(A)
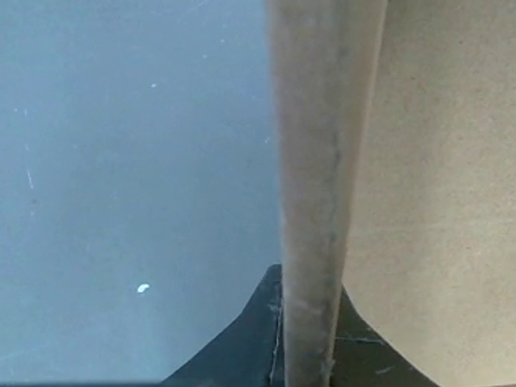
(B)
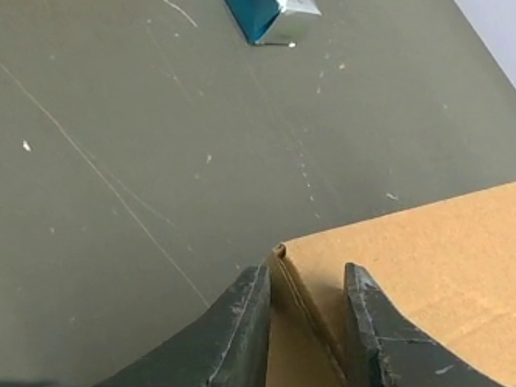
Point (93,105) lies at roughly 15 inches from the camera.
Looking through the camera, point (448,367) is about 3 inches away.
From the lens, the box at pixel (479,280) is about 7 inches away.
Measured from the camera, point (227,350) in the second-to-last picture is 4 inches away.
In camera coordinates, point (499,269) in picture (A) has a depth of 7 inches.
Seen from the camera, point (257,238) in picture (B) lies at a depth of 15 inches.
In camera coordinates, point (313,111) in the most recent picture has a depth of 19 inches.
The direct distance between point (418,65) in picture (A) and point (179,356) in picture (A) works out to 5 inches.
